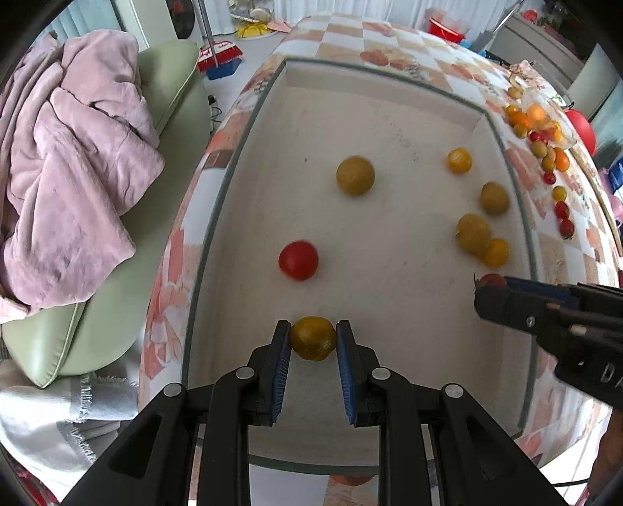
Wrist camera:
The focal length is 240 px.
Question: Where in the image can you see a yellow tomato?
Answer: (312, 338)

Question: Give the pixel coordinates of the tray.
Answer: (390, 129)

Question: Which object has the greater depth, the surface at (115, 201) or the surface at (306, 137)?
Answer: the surface at (115, 201)

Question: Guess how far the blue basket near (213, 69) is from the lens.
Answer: no blue basket in view

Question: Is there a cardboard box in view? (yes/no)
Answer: no

